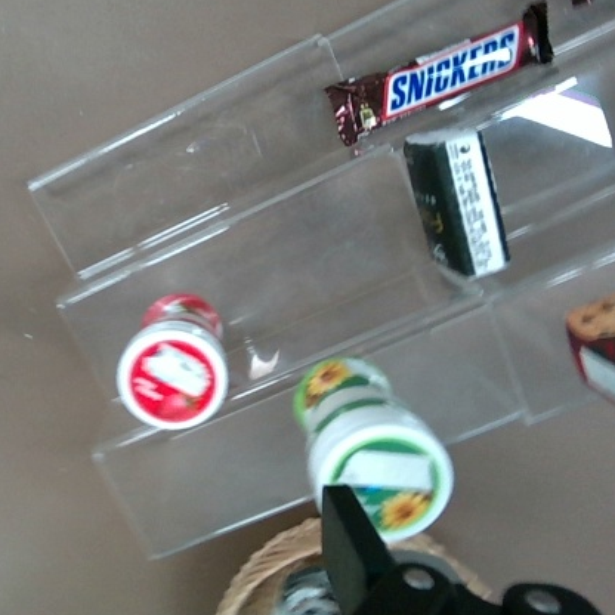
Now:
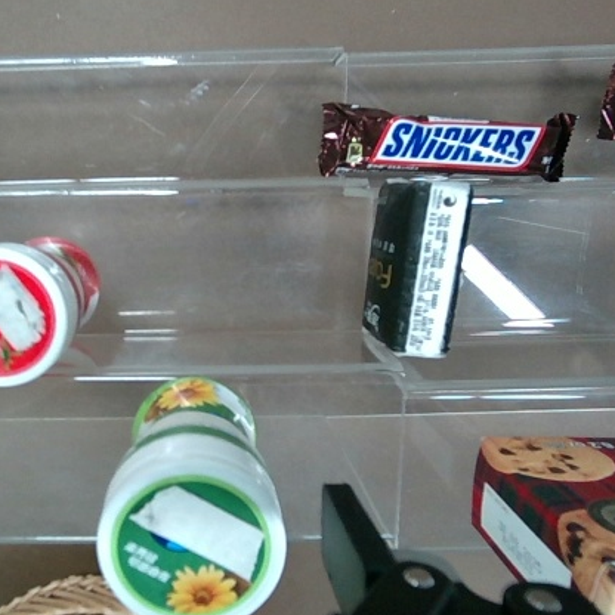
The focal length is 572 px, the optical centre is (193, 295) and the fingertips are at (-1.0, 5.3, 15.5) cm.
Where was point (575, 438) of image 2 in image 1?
out of view
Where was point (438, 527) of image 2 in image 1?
[557, 391]
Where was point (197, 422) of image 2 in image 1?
[347, 399]
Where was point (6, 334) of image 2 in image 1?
[184, 389]
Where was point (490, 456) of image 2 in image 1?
[575, 330]
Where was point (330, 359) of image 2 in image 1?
[420, 302]
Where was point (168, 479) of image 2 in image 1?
[351, 449]
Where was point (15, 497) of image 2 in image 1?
[230, 495]
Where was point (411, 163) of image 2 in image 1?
[418, 105]
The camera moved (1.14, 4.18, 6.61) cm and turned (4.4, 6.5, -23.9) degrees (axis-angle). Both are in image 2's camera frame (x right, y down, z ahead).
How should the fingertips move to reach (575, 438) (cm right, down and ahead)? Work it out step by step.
In image 1: out of view, so can't triangulate
Depth ≈ 24.0 cm
Right of the camera ≈ 16.3 cm
Down from the camera ≈ 6.1 cm
Offset = (right, down, depth) - fingertips = (16.3, 6.1, 24.0) - (-1.0, 5.3, 15.5) = (17.3, 0.8, 8.5) cm
Would the fingertips close on that exact spot? no
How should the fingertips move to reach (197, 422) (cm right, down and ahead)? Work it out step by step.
In image 1: (347, 399)
Lens distortion: small
Corrected for the turn = (347, 399) rotated by (-4.4, -6.5, 23.9) degrees = (219, 482)
Shift in y = 482 - 422 = 60 px
Pixels from centre = 482 - 295 = 187 px
Depth = (focal length * move down - pixels from centre * move ahead) / shift = (572 * 4.18 - 187 * 6.61) / 60 = (2390.96 - 1236.07) / 60 = 1154.89 / 60 = 19.2 cm
Right of the camera = (x - centre x) * depth / focal length = (197 - 193) * 19.2 / 572 = 0.1 cm
Down from the camera = (y - centre y) * depth / focal length = (422 - 295) * 19.2 / 572 = 4.3 cm
Offset = (right, down, depth) - fingertips = (0.1, 4.3, 19.2) - (-1.0, 5.3, 15.5) = (1.1, -1.0, 3.7) cm
Would the fingertips close on that exact spot? no
